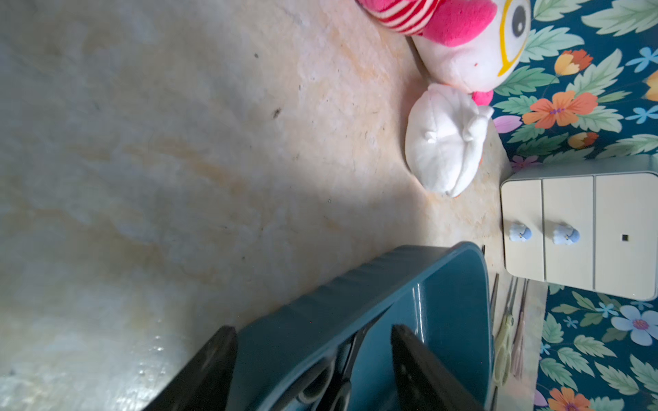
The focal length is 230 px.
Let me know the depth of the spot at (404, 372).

approx. 82 mm

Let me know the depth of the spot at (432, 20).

approx. 181 mm

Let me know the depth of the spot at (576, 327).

approx. 674 mm

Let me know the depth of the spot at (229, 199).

approx. 136 mm

